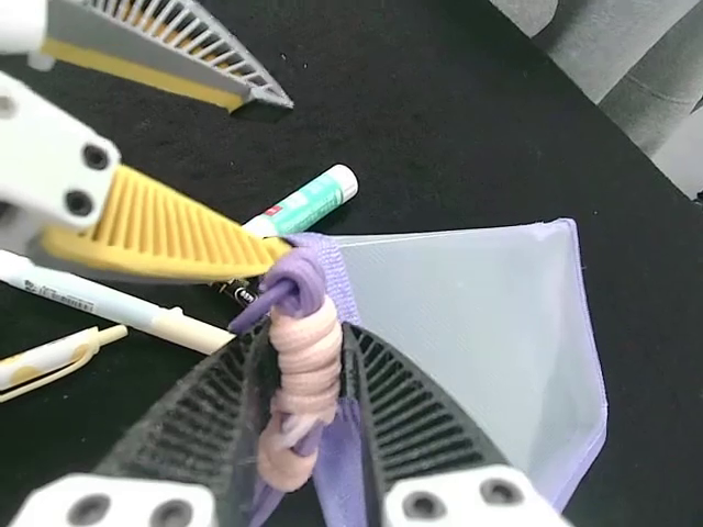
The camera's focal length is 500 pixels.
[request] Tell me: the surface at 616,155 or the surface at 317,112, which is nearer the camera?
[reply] surface at 317,112
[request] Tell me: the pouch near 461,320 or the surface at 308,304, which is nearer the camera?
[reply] surface at 308,304
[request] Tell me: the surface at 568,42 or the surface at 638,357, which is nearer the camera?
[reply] surface at 638,357
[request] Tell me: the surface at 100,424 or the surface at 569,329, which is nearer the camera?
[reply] surface at 100,424
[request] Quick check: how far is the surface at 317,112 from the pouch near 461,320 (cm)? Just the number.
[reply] 15.5
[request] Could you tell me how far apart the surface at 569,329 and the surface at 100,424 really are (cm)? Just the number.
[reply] 25.9
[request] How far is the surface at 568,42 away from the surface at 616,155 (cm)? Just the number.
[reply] 23.6
